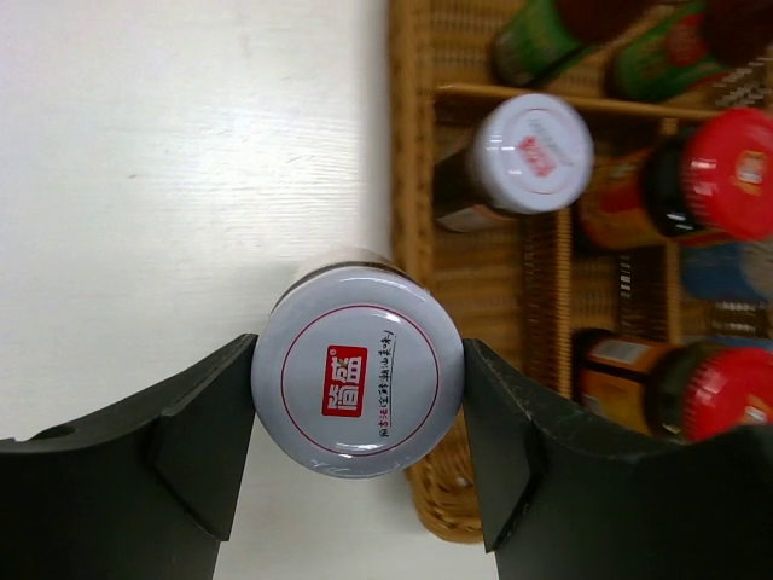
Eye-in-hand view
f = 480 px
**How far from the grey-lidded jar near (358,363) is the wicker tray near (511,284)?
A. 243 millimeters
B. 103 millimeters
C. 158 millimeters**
A

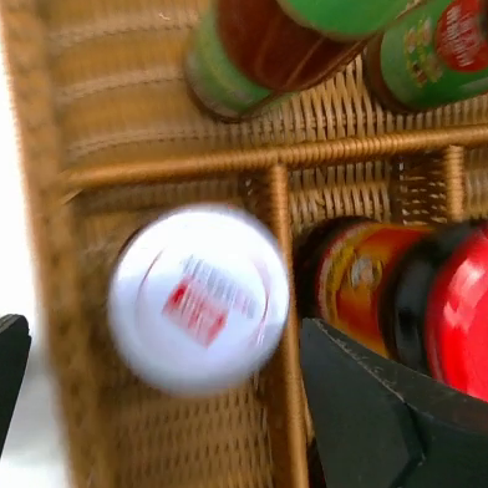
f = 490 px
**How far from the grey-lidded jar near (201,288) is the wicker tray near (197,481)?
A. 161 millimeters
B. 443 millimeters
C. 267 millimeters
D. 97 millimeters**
A

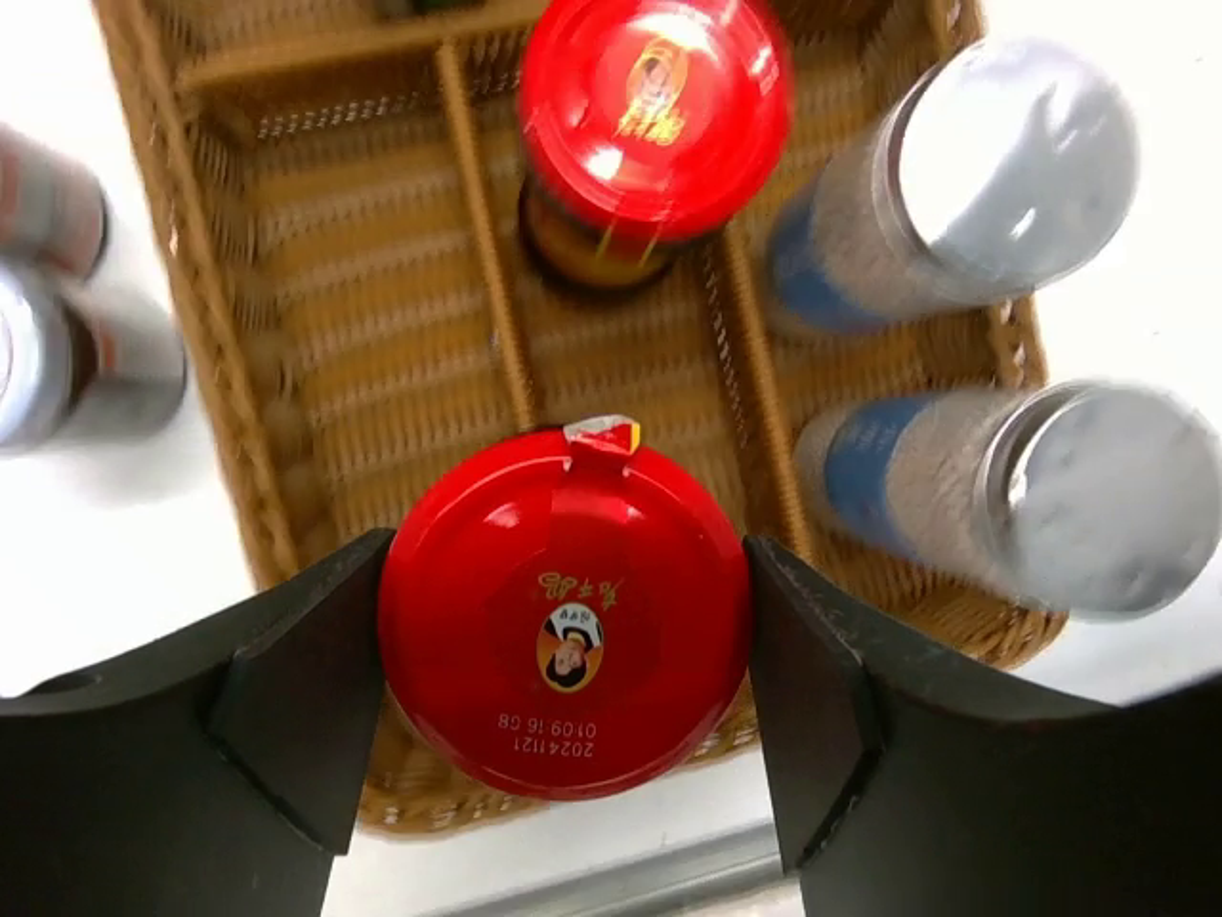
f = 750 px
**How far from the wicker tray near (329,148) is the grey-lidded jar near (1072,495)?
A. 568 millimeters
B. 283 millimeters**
B

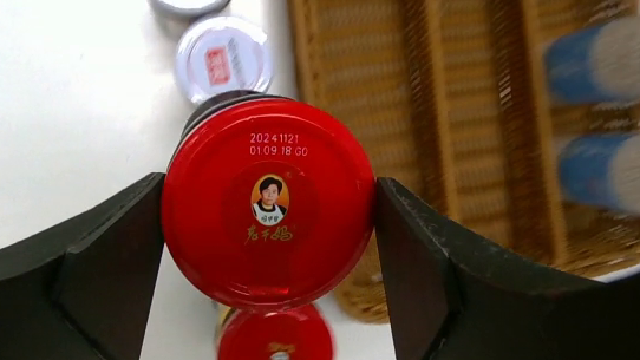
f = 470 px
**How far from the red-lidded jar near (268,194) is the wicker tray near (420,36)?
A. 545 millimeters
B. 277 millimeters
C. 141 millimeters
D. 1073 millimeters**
B

